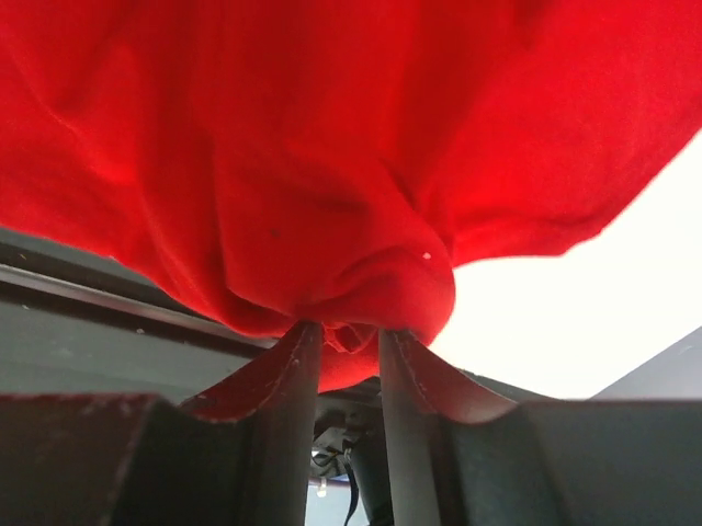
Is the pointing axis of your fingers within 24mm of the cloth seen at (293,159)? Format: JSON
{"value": false}

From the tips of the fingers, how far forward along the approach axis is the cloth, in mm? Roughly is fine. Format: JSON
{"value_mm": 42}

